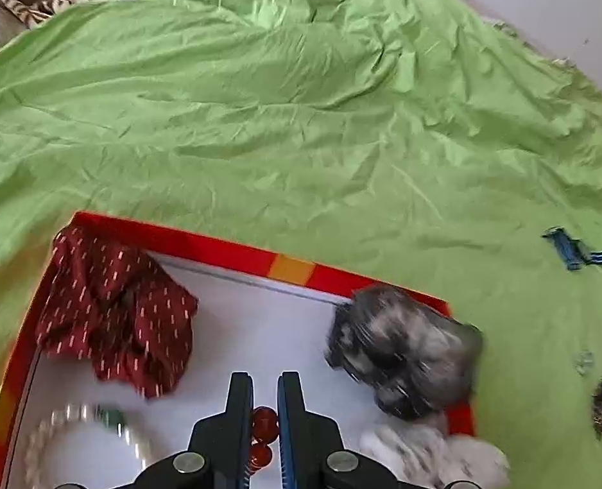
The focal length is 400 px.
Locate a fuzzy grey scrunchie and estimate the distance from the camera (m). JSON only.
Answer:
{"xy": [404, 350], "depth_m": 0.197}

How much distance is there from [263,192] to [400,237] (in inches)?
5.01

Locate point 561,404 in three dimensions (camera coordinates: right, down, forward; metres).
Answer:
(0.252, 0.143, 0.293)

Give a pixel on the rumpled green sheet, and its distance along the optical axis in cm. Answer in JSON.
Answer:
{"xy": [204, 109], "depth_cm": 35.5}

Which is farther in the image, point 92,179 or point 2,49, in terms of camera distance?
point 2,49

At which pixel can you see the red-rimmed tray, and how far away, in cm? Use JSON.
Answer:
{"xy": [204, 243], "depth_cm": 23.4}

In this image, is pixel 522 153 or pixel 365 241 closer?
pixel 365 241

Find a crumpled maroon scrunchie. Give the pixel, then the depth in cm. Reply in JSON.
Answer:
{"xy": [120, 321], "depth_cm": 17.7}

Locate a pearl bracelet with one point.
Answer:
[90, 430]

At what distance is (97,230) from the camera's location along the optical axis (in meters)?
0.213

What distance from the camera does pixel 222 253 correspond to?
0.240m

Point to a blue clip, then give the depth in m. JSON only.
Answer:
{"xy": [583, 249], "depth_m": 0.495}

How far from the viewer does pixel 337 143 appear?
403mm

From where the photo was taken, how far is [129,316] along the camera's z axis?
0.593 ft

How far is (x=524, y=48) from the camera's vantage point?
0.482 m

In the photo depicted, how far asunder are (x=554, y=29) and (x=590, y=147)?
0.355m

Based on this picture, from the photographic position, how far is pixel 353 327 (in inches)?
8.25

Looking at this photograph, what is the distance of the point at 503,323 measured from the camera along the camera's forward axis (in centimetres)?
32.8

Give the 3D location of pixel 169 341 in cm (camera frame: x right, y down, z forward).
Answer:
(-6.5, 4.7, 18.2)

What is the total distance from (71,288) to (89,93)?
0.802 feet

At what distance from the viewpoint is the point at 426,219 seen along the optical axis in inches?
14.78

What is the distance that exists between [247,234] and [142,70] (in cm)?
22.5

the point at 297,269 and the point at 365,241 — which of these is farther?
the point at 365,241
